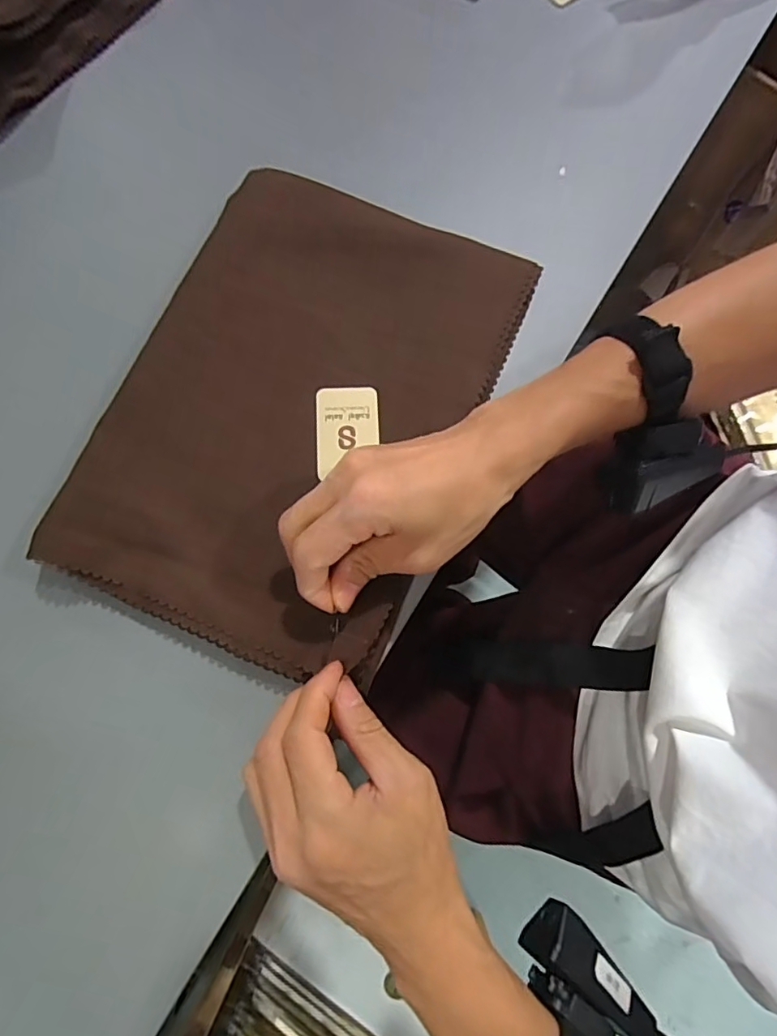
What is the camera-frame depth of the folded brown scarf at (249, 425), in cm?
34.4
